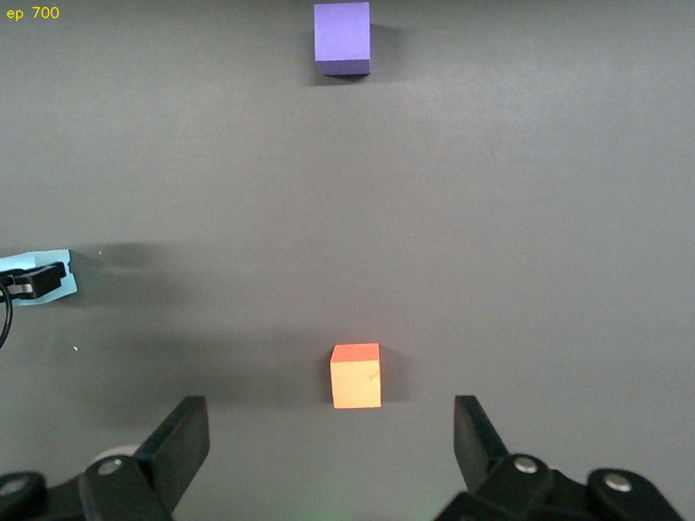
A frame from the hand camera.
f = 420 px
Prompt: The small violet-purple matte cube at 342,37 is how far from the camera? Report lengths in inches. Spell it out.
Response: eighteen inches

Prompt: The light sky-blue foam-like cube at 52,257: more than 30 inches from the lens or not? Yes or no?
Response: no

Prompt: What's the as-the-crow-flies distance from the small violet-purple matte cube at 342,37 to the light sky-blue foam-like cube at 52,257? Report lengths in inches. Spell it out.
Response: nineteen inches

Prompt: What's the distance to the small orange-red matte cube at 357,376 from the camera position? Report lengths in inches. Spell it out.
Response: twenty-one inches

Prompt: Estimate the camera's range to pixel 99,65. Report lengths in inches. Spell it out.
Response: twenty-one inches

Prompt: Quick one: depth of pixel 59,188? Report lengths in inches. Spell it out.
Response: twenty-three inches

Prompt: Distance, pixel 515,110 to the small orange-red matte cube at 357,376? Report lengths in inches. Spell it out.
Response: fifteen inches

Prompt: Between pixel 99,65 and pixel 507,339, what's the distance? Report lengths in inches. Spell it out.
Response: twenty-six inches

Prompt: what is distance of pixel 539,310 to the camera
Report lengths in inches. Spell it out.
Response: twenty-two inches

